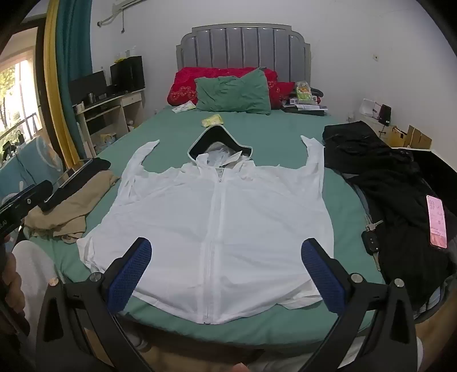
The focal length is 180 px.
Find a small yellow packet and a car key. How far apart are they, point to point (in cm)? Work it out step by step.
Small yellow packet: at (213, 120), depth ≈ 93.8 cm
Car key: at (371, 241), depth ≈ 29.1 cm
Difference across the image ≈ 65.2 cm
Depth difference = 93.8 − 29.1 = 64.7 cm
Straight-line distance = √(difference across the image² + depth difference²) = √(65.2² + 64.7²) = 91.9 cm
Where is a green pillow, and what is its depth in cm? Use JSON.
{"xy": [232, 94], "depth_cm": 114.6}
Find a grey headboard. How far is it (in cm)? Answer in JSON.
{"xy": [243, 45], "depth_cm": 136.9}
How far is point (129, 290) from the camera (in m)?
0.070
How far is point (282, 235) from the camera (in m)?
0.346
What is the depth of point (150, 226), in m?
0.374
